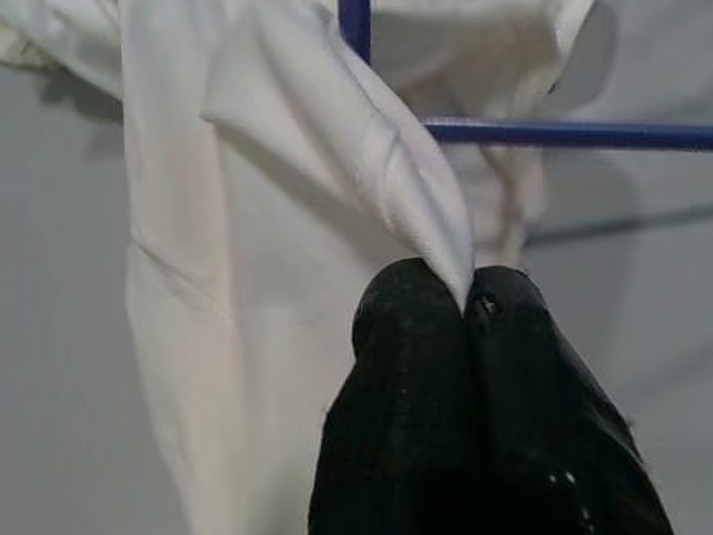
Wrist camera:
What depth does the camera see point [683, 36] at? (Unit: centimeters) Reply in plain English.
It's 22.3 centimetres away.
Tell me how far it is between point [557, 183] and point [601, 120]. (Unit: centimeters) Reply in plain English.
Just about 3.0 centimetres.
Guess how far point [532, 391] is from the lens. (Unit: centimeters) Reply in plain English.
Approximately 6.3 centimetres.
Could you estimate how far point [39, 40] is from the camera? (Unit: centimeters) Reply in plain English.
It's about 34.1 centimetres away.
